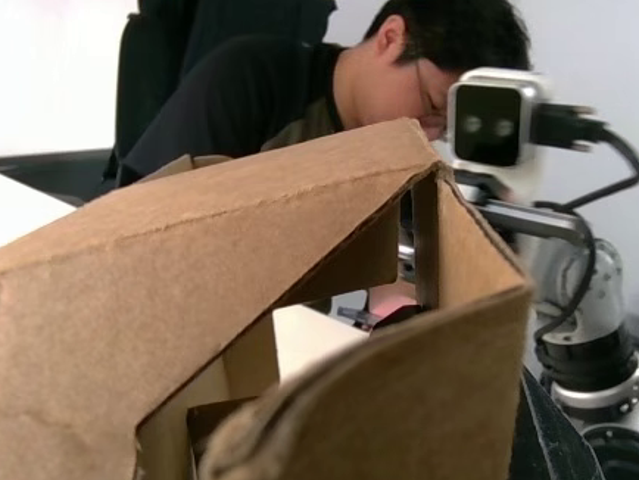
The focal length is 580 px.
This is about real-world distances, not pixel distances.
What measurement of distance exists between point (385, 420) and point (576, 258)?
324 mm

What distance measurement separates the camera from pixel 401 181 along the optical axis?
6.3 centimetres

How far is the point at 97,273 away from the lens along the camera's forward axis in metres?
0.068

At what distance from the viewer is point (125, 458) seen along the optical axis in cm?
6.5

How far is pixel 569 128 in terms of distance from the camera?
275mm

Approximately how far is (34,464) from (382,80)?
2.766 ft

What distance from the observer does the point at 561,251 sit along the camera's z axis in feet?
1.116

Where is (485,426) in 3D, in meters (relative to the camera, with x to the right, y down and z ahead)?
(0.017, 0.019, 0.057)

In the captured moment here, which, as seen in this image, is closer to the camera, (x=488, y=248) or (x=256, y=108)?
(x=488, y=248)

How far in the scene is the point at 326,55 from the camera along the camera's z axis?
36.06 inches

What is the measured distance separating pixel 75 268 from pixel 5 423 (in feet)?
0.067

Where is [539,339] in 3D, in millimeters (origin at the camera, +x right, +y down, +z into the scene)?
(150, 68, 381)

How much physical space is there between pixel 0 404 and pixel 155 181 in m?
0.047

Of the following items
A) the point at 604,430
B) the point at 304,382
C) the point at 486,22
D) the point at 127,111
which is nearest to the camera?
the point at 304,382

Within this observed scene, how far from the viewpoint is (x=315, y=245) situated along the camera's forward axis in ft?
0.198

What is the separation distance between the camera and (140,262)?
64mm

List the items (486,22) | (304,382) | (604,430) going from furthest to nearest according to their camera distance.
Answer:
(486,22), (604,430), (304,382)

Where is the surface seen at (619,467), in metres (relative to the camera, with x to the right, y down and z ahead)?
(0.206, 0.157, 0.372)

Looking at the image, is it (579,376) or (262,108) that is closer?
(579,376)

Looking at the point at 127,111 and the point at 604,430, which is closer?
the point at 604,430

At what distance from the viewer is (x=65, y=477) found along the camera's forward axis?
0.067 meters

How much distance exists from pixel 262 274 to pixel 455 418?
2.5 cm
